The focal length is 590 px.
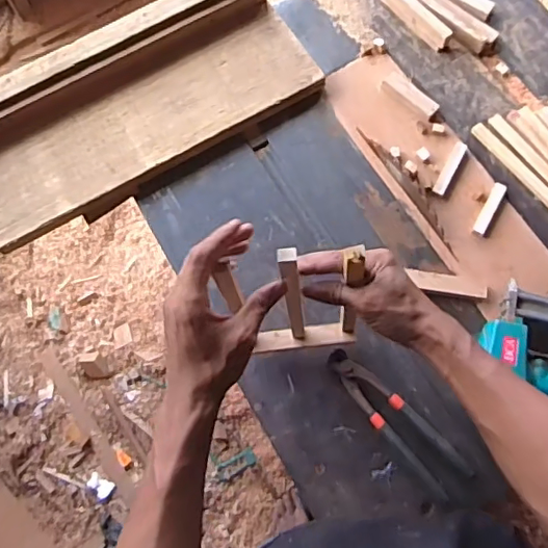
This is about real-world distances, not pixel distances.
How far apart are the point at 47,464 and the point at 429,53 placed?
4.160 ft

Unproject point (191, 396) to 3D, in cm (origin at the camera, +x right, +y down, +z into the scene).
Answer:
(-6.3, 9.4, 45.0)

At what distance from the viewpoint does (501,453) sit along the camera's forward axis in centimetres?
47.4

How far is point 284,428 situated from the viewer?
754mm

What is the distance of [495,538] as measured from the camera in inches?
21.52

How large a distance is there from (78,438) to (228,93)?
0.985 meters

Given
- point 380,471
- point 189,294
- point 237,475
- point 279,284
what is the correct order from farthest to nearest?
point 237,475 → point 380,471 → point 279,284 → point 189,294

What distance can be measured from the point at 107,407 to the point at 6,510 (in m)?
0.323

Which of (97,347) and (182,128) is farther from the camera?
(97,347)

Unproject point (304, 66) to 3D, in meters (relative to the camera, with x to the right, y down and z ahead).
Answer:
(0.046, -0.318, 0.893)

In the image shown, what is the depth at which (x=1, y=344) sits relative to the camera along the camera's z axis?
1578 mm

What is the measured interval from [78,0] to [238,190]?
153.1 centimetres

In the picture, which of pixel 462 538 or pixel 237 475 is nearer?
pixel 462 538

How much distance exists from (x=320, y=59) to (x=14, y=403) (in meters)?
1.152

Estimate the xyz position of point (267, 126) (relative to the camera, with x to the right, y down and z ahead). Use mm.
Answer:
(-10, -224, 887)

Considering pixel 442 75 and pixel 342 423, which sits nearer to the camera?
pixel 342 423

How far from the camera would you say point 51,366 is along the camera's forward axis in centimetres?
150.7

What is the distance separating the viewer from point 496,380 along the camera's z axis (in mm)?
470

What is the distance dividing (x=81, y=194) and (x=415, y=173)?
1.557ft

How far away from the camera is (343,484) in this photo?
729mm

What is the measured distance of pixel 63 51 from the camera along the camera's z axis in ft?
2.923

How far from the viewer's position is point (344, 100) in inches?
35.57

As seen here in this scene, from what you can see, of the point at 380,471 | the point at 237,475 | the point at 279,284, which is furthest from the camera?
the point at 237,475
